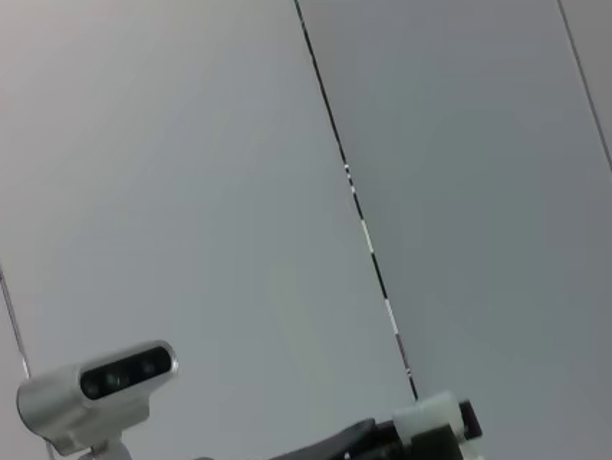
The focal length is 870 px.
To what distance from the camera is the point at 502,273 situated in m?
0.826

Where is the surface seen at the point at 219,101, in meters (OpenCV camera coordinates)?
(-0.098, -0.146, 1.009)

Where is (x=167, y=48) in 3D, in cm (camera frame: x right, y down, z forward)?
(-15.4, -20.2, 100.1)

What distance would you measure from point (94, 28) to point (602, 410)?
657 millimetres

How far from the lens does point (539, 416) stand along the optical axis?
2.691ft

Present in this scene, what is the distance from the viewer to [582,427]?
2.525ft

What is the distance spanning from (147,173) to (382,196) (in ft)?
0.853

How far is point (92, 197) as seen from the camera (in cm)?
93.4

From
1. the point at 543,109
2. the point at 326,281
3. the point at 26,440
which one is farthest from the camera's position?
the point at 326,281

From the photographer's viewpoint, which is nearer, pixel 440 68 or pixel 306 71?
pixel 440 68

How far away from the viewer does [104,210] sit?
0.935 m

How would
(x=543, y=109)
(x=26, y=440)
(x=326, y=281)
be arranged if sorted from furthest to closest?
(x=326, y=281), (x=26, y=440), (x=543, y=109)

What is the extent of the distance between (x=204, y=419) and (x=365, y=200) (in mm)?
311

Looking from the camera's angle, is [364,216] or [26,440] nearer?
[26,440]

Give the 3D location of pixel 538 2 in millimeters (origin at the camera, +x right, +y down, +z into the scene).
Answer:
(191, -187, 717)

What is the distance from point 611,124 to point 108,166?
52.5 cm

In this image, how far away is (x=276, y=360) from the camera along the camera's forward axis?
0.964 m

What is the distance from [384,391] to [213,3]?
1.613ft

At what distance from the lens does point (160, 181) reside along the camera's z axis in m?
0.964

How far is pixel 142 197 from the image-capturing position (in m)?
0.953

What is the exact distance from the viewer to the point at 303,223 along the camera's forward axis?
1013 millimetres

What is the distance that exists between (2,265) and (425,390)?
47.2 centimetres

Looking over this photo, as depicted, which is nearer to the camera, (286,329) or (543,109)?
(543,109)
